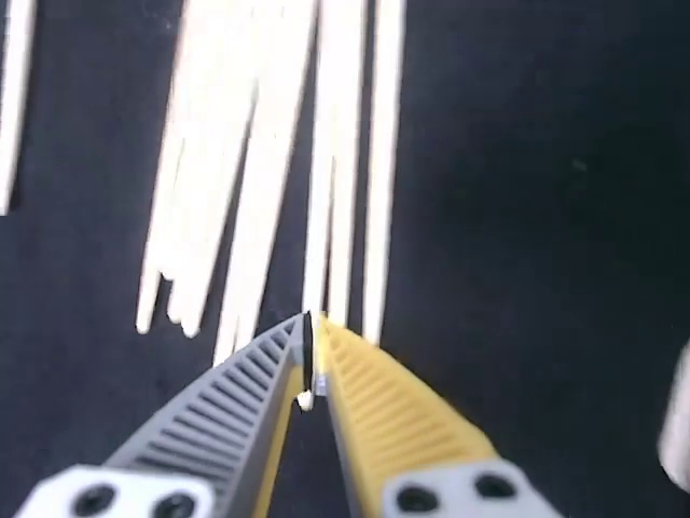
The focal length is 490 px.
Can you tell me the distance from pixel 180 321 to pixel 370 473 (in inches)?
4.55

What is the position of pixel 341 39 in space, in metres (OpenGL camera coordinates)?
(0.002, 0.064, -0.148)

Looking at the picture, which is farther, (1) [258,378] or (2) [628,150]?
(2) [628,150]

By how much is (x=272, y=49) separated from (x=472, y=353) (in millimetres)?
125

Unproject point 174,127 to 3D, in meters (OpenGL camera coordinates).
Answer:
(-0.051, 0.040, -0.158)

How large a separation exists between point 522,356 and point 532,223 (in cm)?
5.0

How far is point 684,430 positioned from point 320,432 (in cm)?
13.5

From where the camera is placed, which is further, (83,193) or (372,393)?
(83,193)

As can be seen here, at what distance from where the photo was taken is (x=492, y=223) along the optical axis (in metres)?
0.17

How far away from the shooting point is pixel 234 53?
15.0 cm

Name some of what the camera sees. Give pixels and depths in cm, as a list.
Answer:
- chopstick (320, 216): 16.4 cm

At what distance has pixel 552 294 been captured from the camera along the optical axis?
173 millimetres

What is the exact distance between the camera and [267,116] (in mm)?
155

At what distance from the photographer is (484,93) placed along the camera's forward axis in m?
0.15

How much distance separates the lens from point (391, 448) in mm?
87

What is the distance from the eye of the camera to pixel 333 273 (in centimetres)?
17.1

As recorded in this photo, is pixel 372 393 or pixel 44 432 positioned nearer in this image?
pixel 372 393

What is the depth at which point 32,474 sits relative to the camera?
20.4 centimetres
